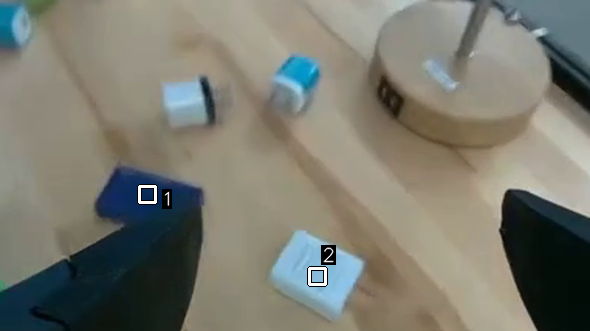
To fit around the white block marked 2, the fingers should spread 5 centimeters.
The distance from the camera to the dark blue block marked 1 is 33 centimeters.
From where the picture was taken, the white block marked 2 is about 30 centimeters away.
